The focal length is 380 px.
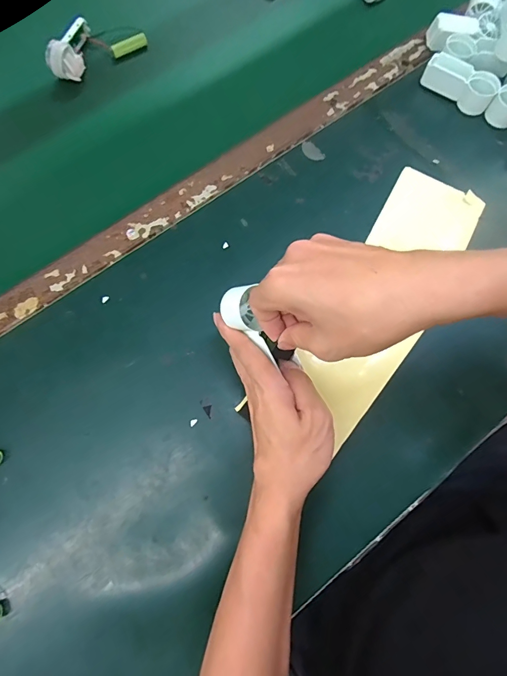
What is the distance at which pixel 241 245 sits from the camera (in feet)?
1.472

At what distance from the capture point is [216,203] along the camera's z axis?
468mm

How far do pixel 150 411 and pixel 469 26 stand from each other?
632mm

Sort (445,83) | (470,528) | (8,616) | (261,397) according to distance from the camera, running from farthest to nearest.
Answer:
(445,83) > (470,528) > (8,616) > (261,397)

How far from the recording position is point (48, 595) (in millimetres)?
358

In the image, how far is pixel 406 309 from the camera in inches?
8.57

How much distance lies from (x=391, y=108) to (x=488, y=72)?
0.120m

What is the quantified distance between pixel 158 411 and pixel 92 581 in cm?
16.6

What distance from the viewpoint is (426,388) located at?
1.390 ft

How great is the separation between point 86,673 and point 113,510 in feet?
0.452

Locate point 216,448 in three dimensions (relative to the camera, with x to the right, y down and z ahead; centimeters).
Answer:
(-3.8, 11.3, 39.5)

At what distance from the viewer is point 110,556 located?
363 millimetres

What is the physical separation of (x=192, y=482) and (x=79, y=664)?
0.600 feet

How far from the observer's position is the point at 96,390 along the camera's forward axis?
39.7 centimetres

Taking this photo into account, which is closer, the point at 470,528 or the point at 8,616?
the point at 8,616

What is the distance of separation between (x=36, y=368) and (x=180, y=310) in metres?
0.163

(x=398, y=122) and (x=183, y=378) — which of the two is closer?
(x=183, y=378)

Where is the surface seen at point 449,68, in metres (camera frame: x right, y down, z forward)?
(0.247, -0.341, 0.485)

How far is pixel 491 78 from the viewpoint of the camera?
48.2cm

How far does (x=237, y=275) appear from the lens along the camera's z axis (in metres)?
0.437

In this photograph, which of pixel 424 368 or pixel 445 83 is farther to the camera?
pixel 445 83

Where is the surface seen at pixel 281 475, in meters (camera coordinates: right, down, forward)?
(0.022, 0.107, 0.299)

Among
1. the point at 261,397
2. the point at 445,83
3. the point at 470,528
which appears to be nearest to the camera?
the point at 261,397
